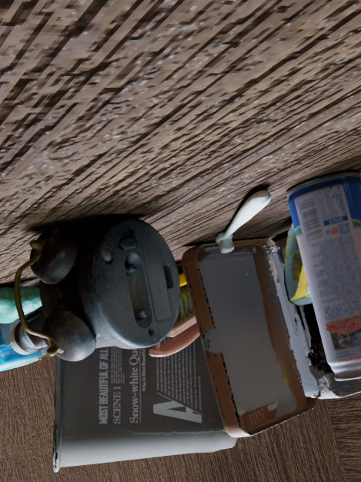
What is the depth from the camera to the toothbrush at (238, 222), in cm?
53.6
